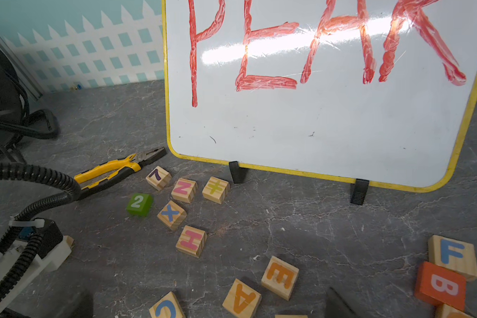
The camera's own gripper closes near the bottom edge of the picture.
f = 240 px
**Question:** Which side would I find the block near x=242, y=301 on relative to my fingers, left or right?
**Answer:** right

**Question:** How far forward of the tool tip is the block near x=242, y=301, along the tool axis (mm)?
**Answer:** 101 mm

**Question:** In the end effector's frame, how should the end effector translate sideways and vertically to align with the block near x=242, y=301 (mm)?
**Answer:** right 34 mm, down 133 mm

